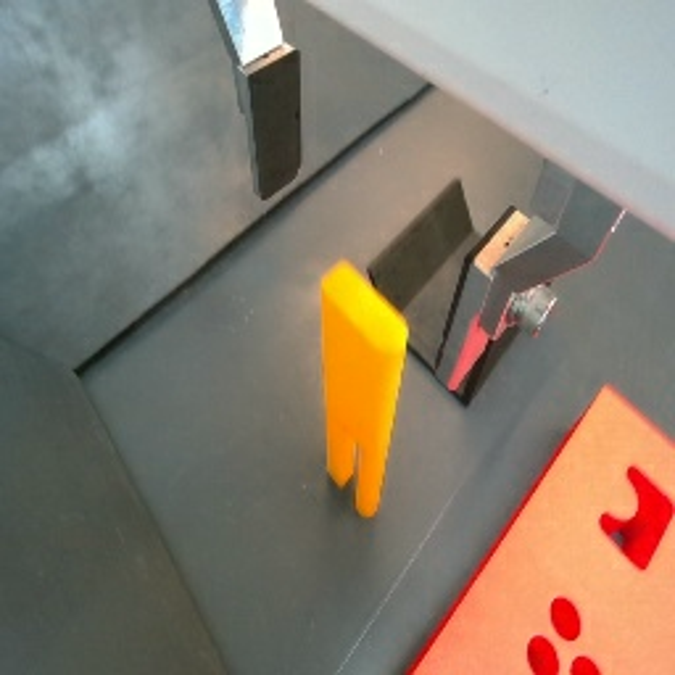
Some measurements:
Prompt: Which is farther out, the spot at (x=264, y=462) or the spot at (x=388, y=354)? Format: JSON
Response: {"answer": "spot at (x=264, y=462)"}

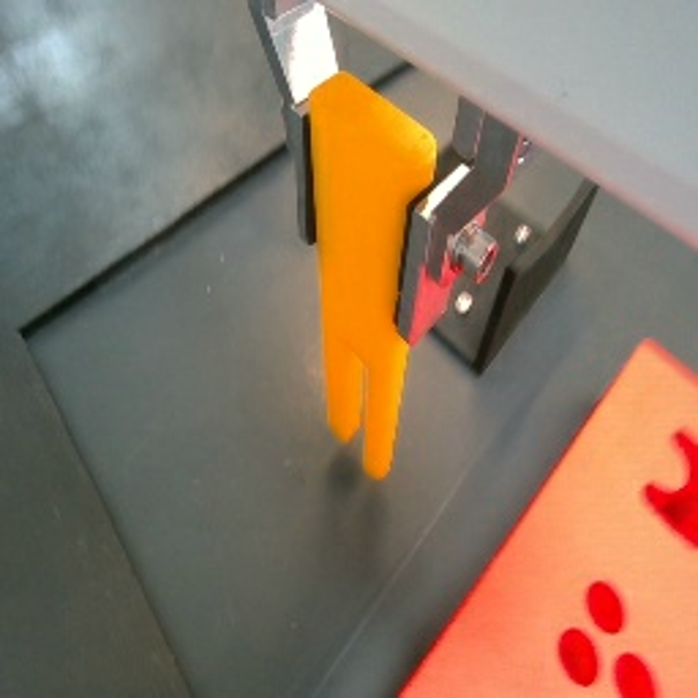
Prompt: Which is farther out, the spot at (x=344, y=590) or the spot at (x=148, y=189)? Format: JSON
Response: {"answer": "spot at (x=148, y=189)"}

